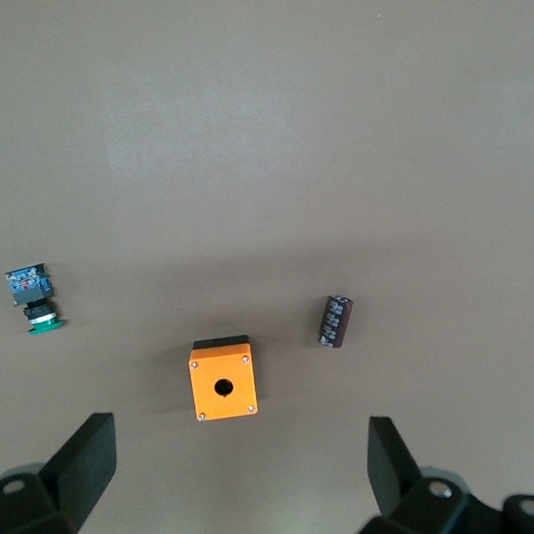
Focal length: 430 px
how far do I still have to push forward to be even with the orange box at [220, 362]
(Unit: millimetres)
approximately 326 millimeters

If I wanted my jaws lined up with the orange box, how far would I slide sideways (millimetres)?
48 millimeters to the left

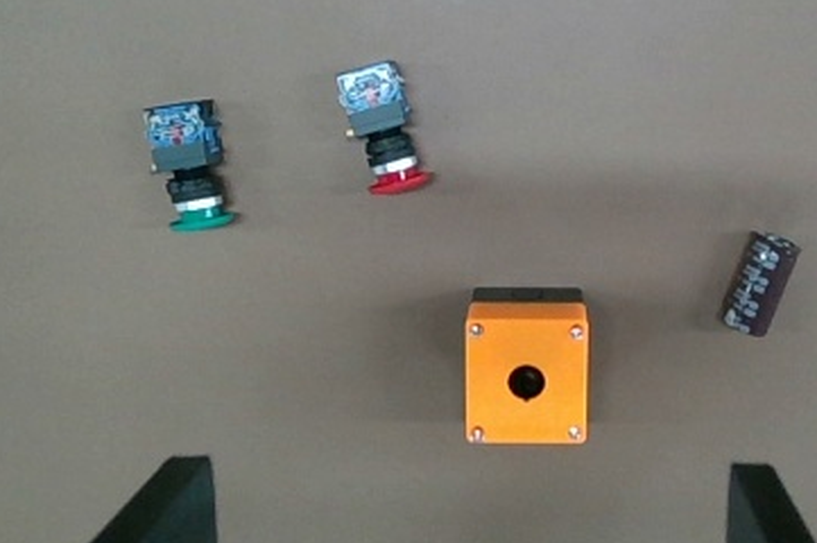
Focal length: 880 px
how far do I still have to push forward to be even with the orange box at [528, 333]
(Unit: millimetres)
approximately 340 millimeters

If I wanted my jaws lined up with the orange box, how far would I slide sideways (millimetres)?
9 millimeters to the right

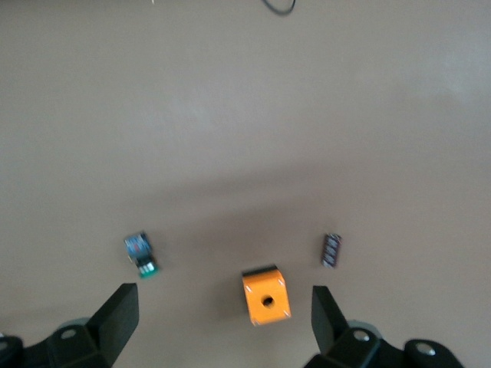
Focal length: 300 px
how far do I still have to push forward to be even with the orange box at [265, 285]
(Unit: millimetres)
approximately 350 millimeters

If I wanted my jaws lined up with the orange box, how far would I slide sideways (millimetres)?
46 millimeters to the right

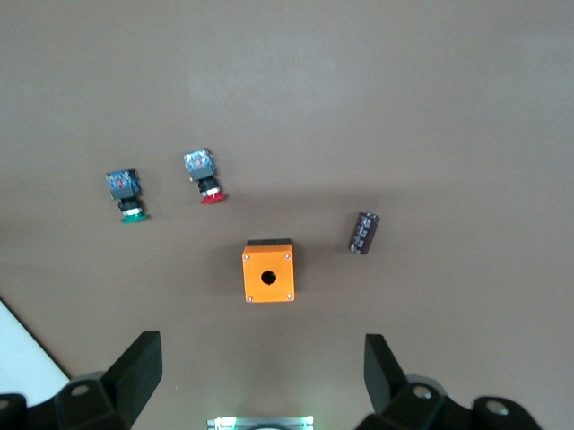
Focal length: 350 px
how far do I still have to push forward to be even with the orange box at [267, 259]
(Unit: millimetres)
approximately 330 millimeters

